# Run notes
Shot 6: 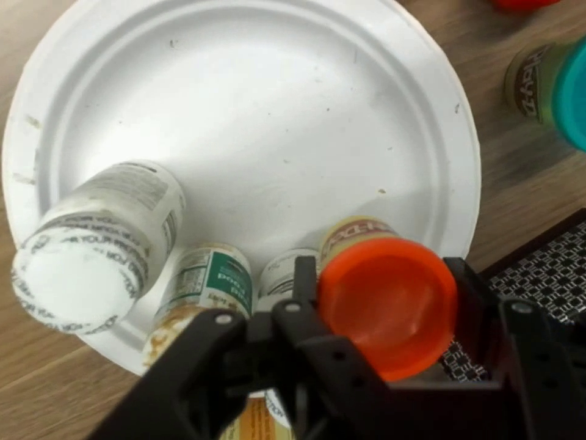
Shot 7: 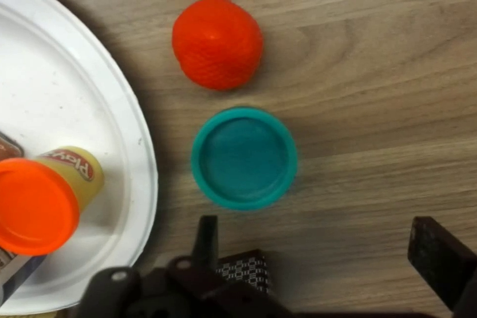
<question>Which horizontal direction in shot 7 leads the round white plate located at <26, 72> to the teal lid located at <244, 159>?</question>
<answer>right</answer>
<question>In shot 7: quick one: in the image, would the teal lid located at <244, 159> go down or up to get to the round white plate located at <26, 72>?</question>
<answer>up</answer>
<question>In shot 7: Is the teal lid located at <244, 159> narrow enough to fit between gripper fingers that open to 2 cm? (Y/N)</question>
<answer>N.</answer>
